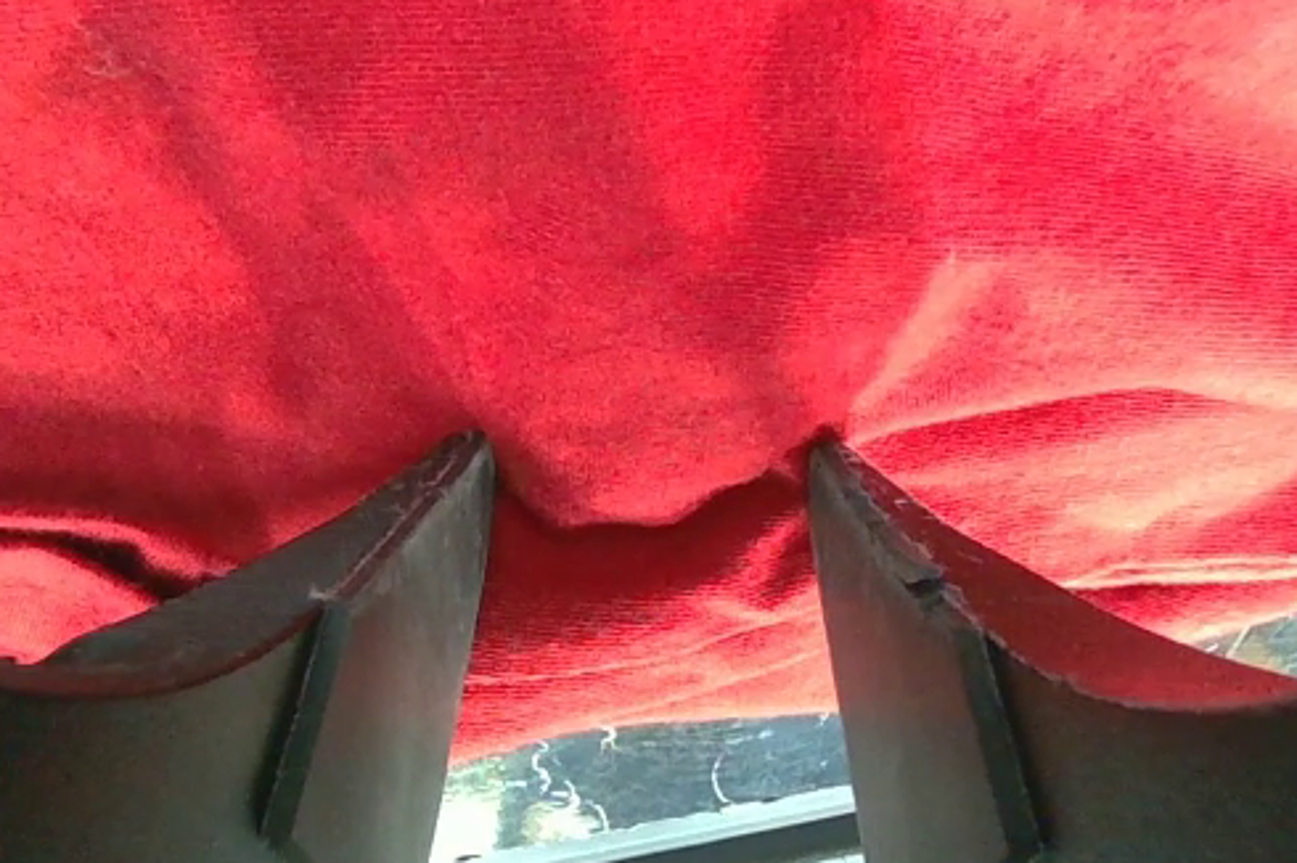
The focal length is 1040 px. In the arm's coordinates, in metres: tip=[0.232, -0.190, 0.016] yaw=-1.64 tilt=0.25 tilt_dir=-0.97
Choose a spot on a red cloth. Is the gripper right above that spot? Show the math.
Red cloth: at (644, 83)
Going straight down, the gripper lands at: (644, 458)
Error right in the picture ≈ 0.000 m
Error up in the picture ≈ 0.059 m
Picture right, in the arm's axes = (cos(yaw), sin(yaw)) = (cos(-1.64), sin(-1.64)) = (-0.069, -0.998)
Picture up, in the arm's axes = (-sin(yaw), cos(yaw)) = (0.998, -0.069)
Move = error right × picture right + error up × picture up = 0.000 × (-0.069, -0.998) + 0.059 × (0.998, -0.069) = (0.059, -0.004) m
Target = tip + move = (0.232, -0.190) + (0.059, -0.004) = (0.291, -0.194) m
Distance to move = √(0.059² + (-0.004)²) = 0.059 m
Lined up (within 0.02 m)? 0.059 ≥ 0.02, so no
